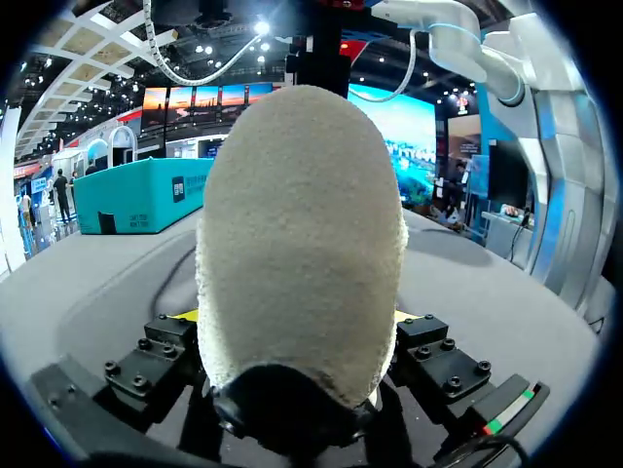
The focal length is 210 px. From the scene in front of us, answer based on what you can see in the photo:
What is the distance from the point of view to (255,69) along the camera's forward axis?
395.6 centimetres

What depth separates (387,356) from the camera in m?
0.056

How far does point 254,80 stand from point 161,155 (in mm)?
3100

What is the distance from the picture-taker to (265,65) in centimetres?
394.0

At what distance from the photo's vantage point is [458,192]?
3.136 m

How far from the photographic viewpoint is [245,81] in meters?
4.048

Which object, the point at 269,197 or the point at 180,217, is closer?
the point at 269,197

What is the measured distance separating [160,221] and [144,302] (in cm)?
24.0

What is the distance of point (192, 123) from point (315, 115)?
18.790 ft

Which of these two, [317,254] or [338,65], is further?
[338,65]

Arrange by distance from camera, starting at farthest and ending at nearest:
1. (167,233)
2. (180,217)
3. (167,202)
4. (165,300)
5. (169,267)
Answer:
(180,217) → (167,202) → (167,233) → (169,267) → (165,300)

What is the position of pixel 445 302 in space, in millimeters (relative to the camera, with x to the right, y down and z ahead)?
(135, 67, 153)

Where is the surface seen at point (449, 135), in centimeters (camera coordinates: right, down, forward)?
(310.0, -207.1, 320.4)

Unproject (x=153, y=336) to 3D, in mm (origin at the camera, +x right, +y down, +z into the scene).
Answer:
(-63, 44, 62)

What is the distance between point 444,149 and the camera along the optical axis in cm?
339.3

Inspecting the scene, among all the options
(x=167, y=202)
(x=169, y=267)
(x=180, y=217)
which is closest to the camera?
(x=169, y=267)

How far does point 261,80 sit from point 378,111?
3350mm

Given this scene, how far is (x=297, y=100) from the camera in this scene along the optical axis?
0.052 meters

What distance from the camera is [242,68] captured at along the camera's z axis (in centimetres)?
388.7

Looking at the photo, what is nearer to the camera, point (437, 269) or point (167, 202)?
point (437, 269)

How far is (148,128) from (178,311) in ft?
20.307

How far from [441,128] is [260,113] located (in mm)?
4959

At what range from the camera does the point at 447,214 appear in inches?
135.40
